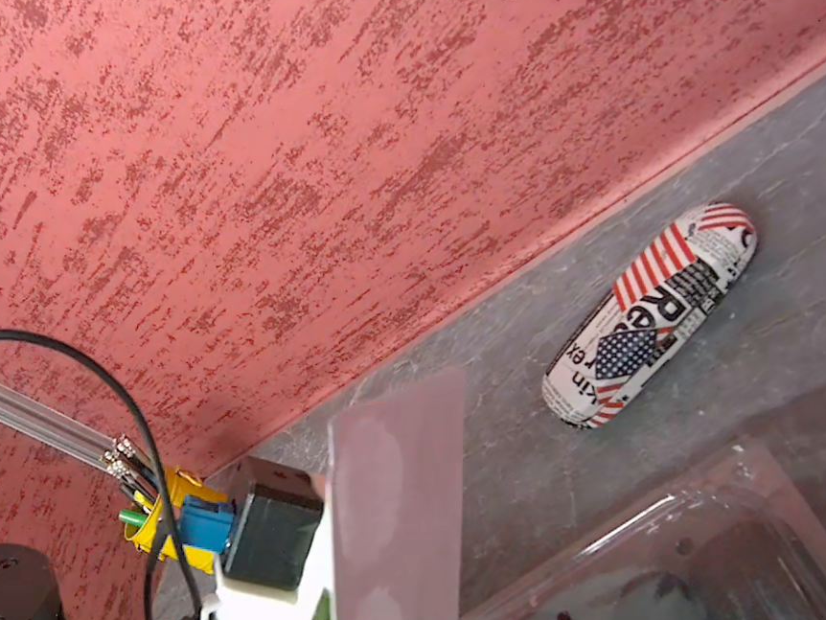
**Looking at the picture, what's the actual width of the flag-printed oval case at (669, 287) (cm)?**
about 5.8 cm

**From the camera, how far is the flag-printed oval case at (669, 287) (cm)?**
about 40.0 cm

